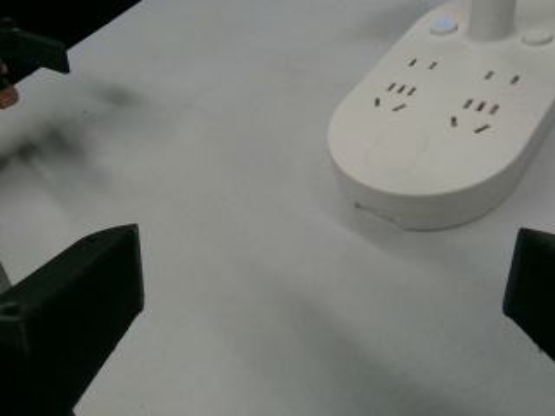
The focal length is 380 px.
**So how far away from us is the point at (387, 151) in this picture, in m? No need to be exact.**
0.19 metres

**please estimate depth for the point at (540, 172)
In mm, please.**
187 millimetres

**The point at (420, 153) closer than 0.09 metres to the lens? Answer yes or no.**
No

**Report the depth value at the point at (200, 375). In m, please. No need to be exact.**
0.18 metres

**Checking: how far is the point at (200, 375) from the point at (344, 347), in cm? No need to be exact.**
7 centimetres

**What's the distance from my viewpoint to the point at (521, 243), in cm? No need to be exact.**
9 centimetres

